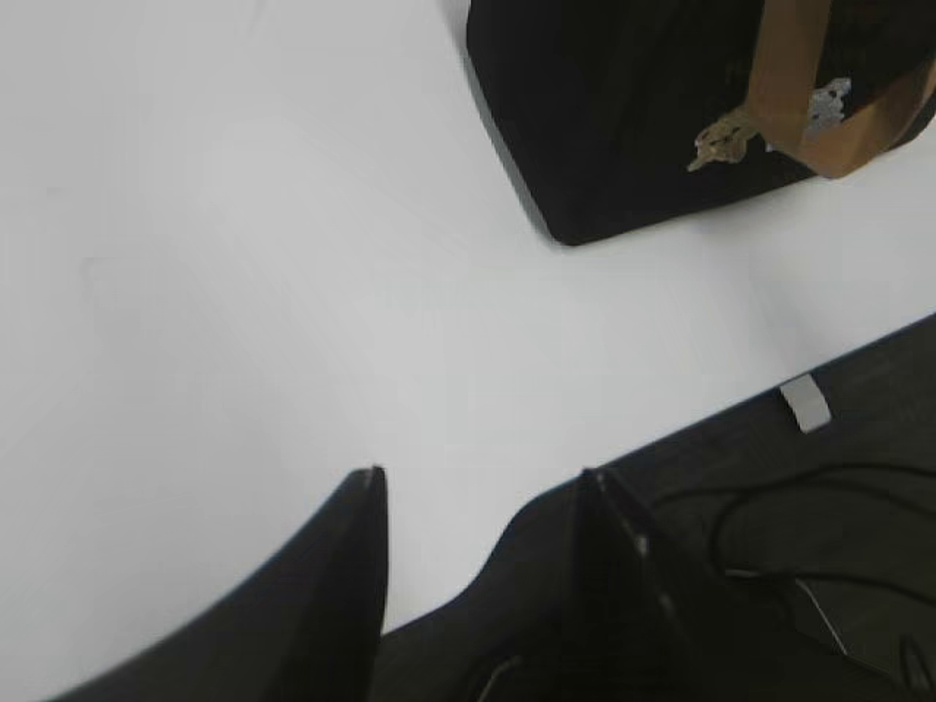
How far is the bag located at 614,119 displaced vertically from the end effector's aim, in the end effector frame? up by 5.1 cm
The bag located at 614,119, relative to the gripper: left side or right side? right
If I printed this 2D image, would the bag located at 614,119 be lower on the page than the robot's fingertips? no
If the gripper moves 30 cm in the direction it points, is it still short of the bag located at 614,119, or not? no
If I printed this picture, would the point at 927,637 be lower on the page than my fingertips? yes
